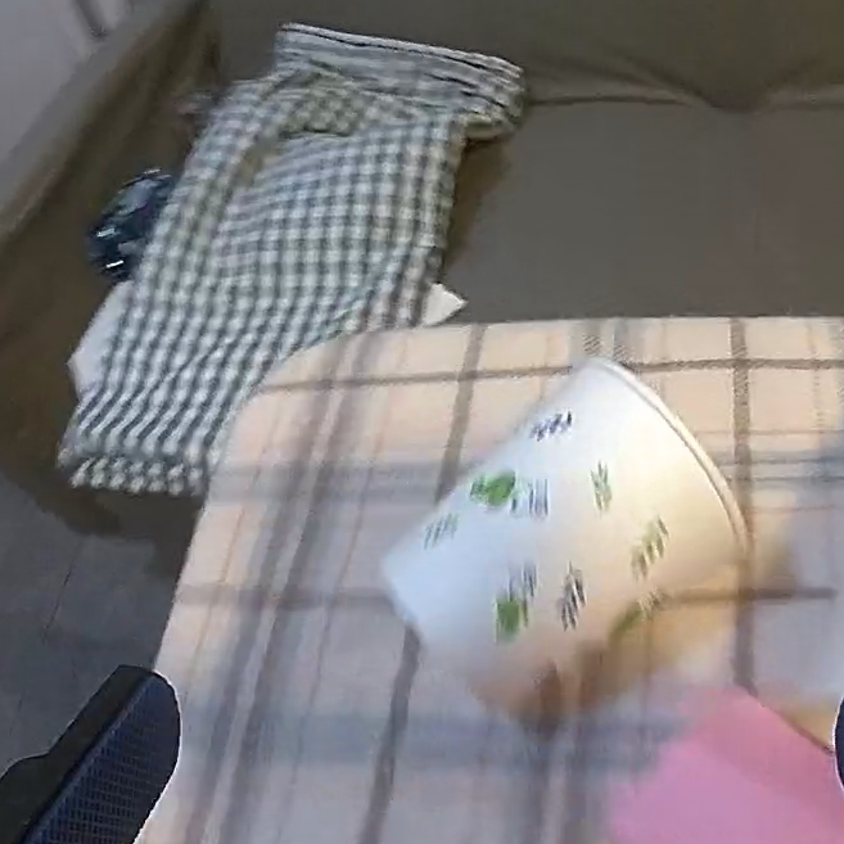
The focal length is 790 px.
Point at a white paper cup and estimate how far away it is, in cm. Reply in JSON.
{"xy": [600, 509], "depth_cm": 18.7}
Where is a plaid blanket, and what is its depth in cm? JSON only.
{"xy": [301, 225], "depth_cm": 61.8}
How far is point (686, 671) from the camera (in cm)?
21.9
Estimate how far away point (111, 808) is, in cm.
8.0
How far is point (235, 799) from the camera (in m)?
0.210
